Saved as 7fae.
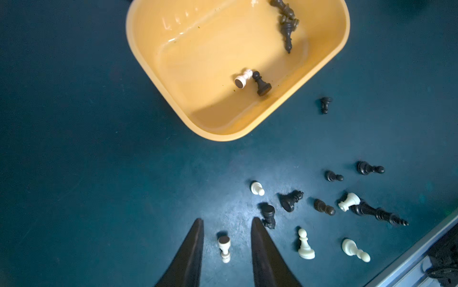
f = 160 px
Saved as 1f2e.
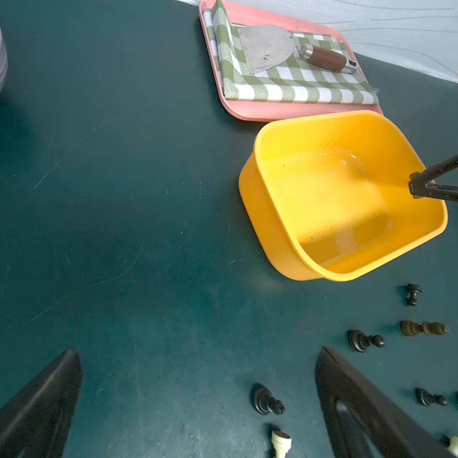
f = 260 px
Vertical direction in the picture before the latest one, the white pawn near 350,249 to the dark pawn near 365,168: up.
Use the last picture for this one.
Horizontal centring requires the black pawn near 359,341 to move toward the left.
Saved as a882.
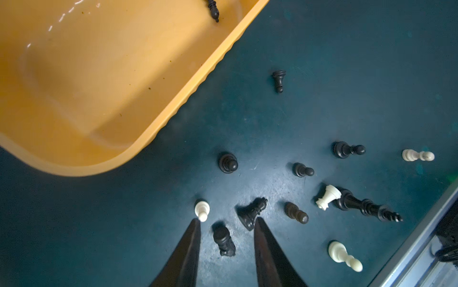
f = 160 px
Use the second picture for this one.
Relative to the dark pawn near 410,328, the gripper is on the left.
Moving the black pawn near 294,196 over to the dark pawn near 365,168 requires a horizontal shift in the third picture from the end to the right.
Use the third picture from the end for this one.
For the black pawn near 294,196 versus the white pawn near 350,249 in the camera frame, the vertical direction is up.
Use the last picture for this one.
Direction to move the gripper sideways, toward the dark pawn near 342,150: right.
